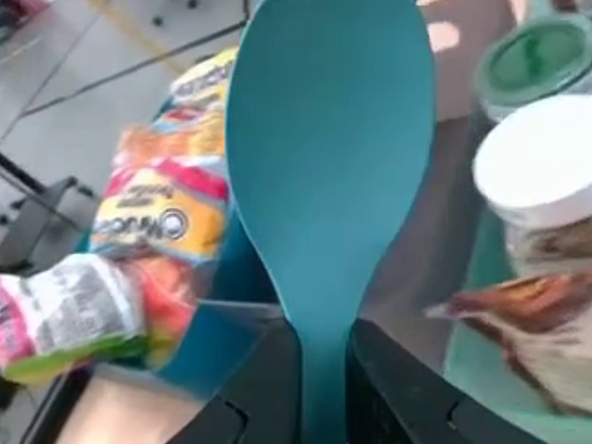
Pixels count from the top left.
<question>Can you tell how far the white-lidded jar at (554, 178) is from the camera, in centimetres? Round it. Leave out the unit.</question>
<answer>18</answer>
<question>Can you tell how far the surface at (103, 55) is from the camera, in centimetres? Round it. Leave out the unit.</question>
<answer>452</answer>
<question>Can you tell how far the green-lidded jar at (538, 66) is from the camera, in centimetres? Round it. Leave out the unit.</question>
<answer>21</answer>
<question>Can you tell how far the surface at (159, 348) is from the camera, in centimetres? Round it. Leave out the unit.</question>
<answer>38</answer>
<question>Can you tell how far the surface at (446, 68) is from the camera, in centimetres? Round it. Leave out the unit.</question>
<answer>36</answer>
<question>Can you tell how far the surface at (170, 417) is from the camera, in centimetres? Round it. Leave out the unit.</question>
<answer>37</answer>
